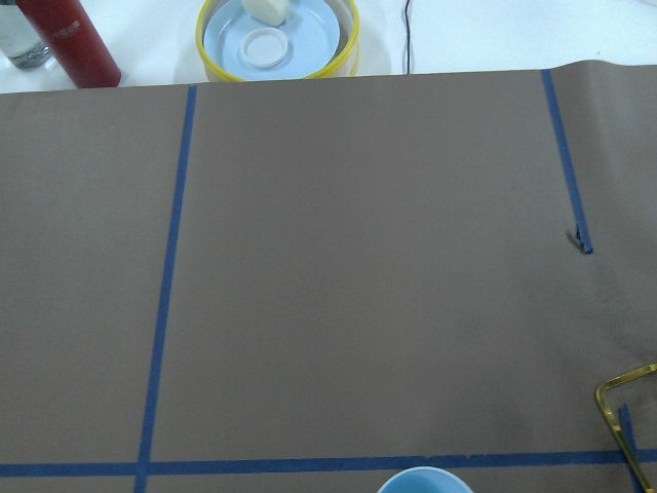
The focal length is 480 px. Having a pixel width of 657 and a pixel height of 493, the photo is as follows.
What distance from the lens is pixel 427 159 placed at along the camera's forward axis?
1.619ft

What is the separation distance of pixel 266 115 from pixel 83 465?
0.376 m

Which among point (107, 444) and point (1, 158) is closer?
point (107, 444)

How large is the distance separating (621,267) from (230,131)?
41.2 centimetres

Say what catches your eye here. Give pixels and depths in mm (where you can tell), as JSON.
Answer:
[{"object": "red bottle", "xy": [66, 41], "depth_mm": 574}, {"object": "yellow-rimmed bowl", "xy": [277, 75]}]

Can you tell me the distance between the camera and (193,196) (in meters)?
0.490

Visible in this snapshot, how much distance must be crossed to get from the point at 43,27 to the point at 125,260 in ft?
1.025

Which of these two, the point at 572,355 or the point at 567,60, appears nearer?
the point at 572,355

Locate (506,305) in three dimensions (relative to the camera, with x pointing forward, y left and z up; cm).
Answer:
(43.2, -16.1, -5.2)

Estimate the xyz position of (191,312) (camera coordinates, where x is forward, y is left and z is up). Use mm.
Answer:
(443, 128, -60)

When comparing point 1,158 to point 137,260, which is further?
point 1,158

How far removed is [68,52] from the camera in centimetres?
58.8

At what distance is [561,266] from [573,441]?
0.499ft

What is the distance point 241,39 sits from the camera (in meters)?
0.663

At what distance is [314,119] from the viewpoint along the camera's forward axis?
0.518 m

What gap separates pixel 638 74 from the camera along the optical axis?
1.723 feet

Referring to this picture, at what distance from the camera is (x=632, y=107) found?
50.9 centimetres

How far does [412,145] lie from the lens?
19.71 inches
